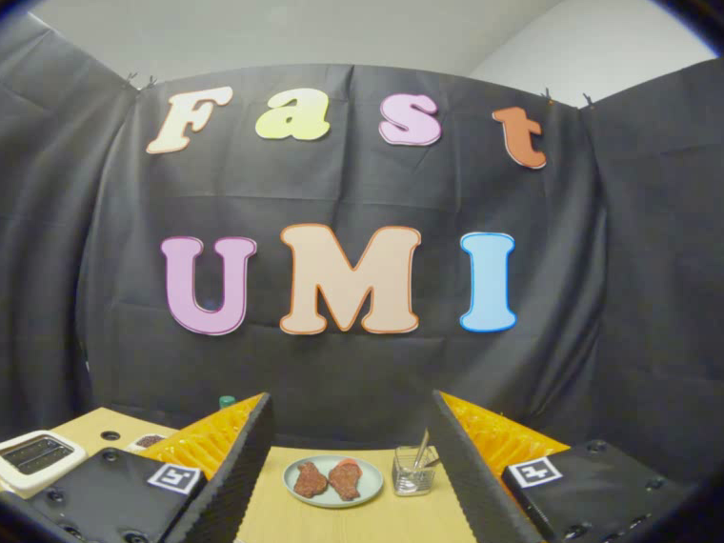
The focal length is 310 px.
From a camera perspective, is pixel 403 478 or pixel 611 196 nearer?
pixel 403 478

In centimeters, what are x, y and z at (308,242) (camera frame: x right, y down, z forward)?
(-13.9, -8.6, 79.4)

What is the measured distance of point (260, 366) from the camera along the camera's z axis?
765 millimetres

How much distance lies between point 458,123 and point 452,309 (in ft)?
2.169

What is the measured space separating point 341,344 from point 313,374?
0.121 meters

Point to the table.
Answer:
[396,532]

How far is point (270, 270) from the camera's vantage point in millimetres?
792

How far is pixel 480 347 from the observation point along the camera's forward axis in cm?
77.5

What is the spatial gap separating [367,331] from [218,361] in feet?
1.378

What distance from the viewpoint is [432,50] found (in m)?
1.671

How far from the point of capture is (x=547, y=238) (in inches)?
32.18

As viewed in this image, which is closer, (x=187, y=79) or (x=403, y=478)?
(x=403, y=478)

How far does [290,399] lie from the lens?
76.0 centimetres

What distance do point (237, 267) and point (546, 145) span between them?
3.607 ft

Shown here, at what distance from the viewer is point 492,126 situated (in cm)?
86.5

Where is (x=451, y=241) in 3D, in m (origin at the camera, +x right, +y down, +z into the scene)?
(0.239, -0.093, 0.812)

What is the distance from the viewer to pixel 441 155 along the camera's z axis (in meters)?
0.839

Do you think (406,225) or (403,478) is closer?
(403,478)
